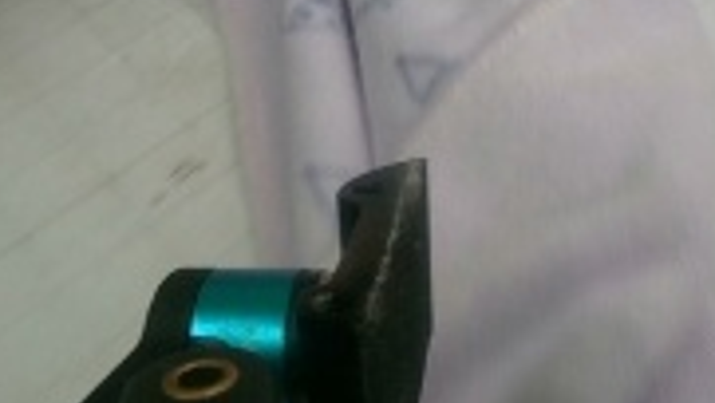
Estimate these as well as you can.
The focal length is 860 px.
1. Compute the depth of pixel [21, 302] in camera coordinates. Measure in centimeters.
20.6 cm
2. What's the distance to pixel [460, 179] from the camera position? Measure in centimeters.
18.6 cm
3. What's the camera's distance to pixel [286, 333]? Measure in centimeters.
8.0 cm
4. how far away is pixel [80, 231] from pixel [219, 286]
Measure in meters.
0.138 m
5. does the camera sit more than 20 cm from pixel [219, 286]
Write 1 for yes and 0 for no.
0
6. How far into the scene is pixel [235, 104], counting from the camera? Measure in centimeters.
22.5 cm
